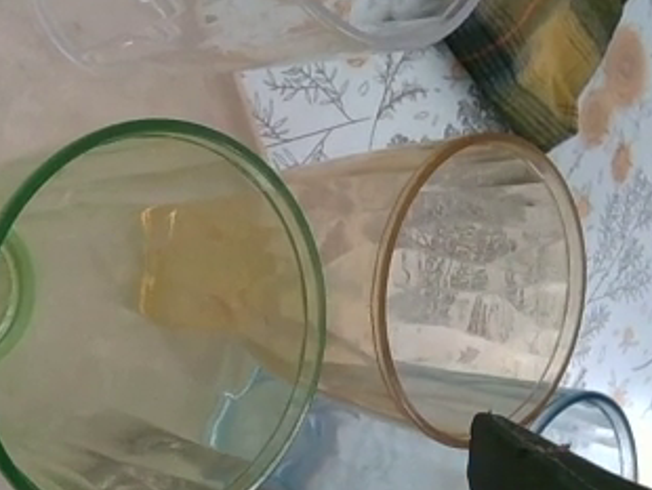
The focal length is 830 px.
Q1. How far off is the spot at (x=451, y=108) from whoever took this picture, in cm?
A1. 42.3 cm or so.

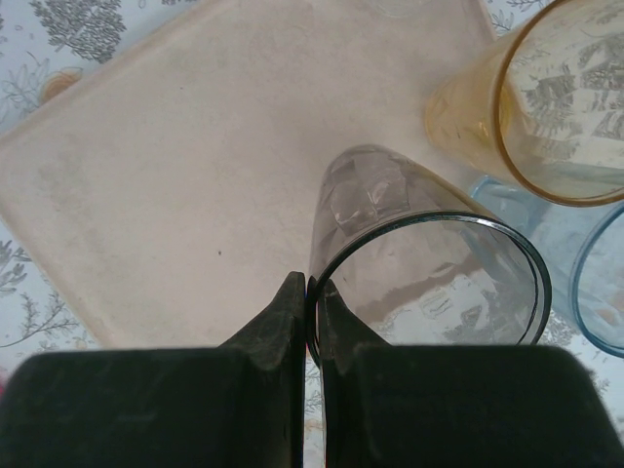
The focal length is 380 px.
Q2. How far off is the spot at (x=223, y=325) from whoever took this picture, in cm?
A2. 32.5 cm or so.

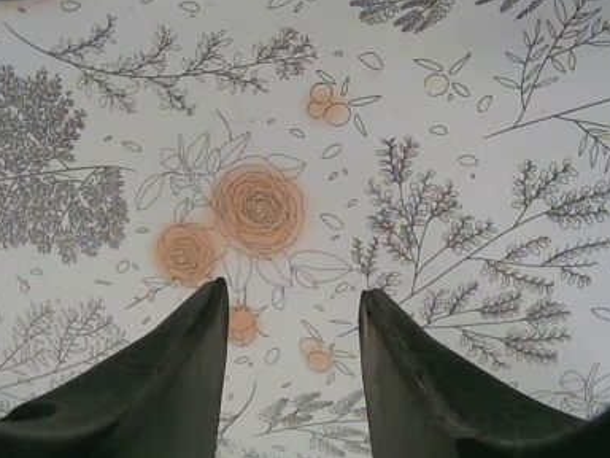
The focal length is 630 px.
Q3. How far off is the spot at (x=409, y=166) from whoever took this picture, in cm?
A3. 22.9 cm or so.

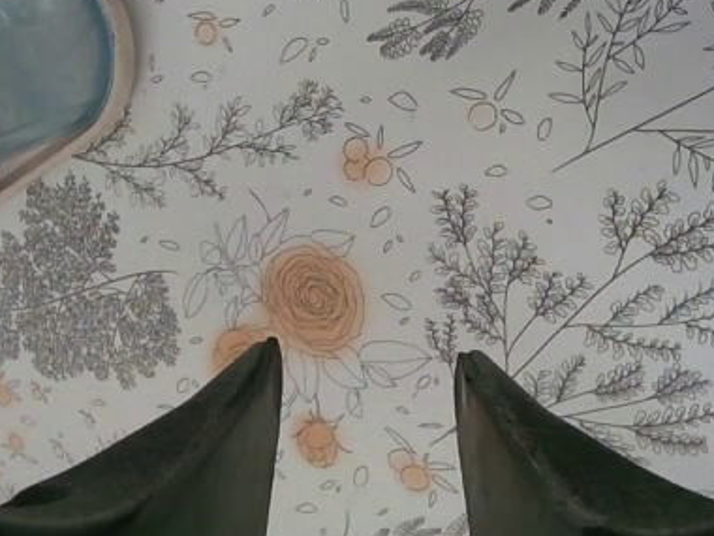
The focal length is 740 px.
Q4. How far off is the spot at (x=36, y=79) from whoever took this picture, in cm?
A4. 23.0 cm or so.

